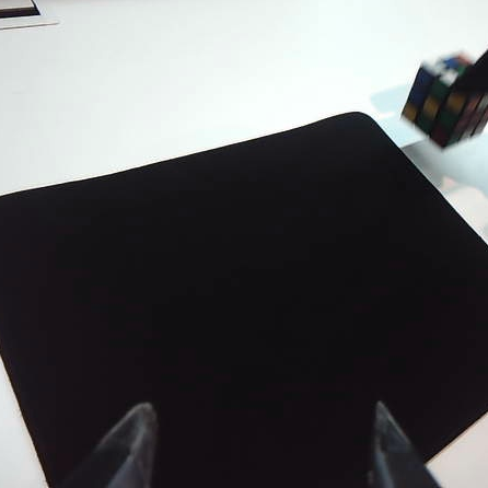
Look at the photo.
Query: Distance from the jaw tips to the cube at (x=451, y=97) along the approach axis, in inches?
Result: roughly 14.2 inches
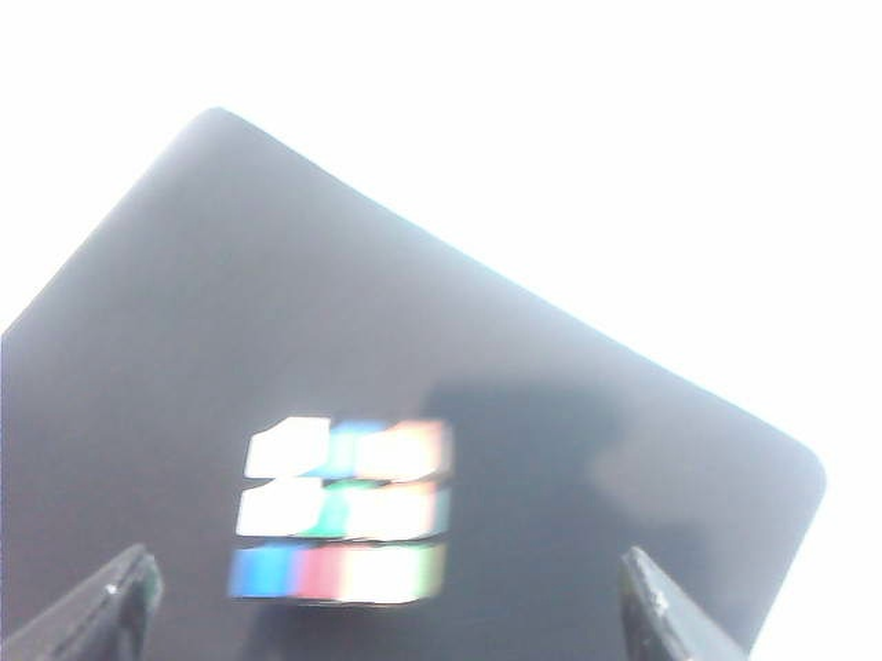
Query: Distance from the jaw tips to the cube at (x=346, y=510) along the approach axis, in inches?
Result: roughly 3.4 inches
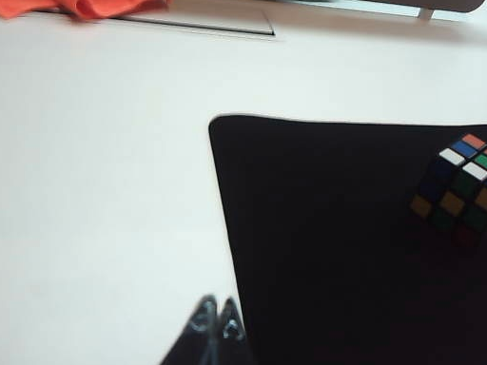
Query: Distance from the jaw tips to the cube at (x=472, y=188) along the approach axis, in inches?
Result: roughly 7.7 inches
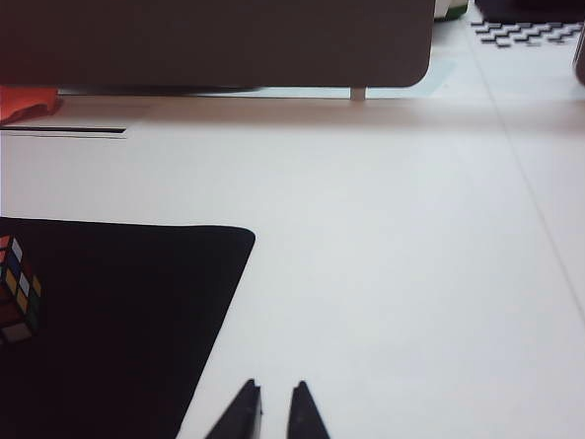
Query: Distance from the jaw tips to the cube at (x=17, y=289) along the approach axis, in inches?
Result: roughly 7.2 inches
